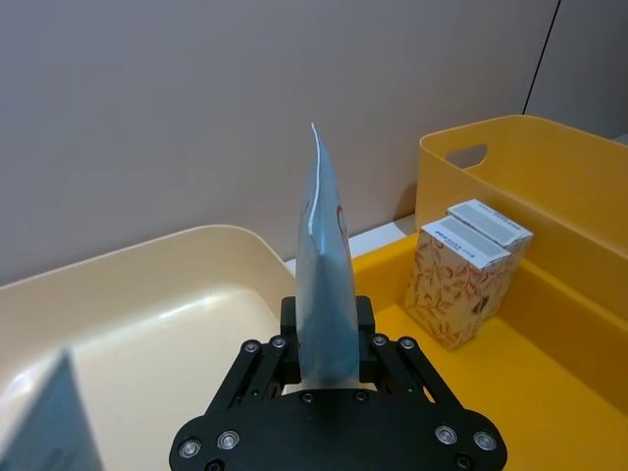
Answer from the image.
Q: Compare the spot at (119, 375) with the spot at (522, 180): which one is closer to the camera?
A. the spot at (119, 375)
B. the spot at (522, 180)
A: A
Q: What depth does the camera see the spot at (167, 37) at?
A. 41.1 cm
B. 62.5 cm
C. 95.0 cm
D. 27.0 cm
A: D
Q: Give me the depth of the spot at (47, 323).
A. 32.0 cm
B. 20.4 cm
C. 78.2 cm
D. 50.0 cm
A: A
Q: Checking: how far is the spot at (47, 323) from the spot at (293, 37)?
A. 20.3 cm
B. 31.4 cm
A: B
Q: What's the range from the camera to the spot at (584, 322)?
A. 16.3 cm
B. 29.7 cm
C. 9.0 cm
D. 4.9 cm
A: B
Q: For this image, determine the depth of the spot at (293, 37).
A. 31.7 cm
B. 49.5 cm
C. 20.3 cm
A: A
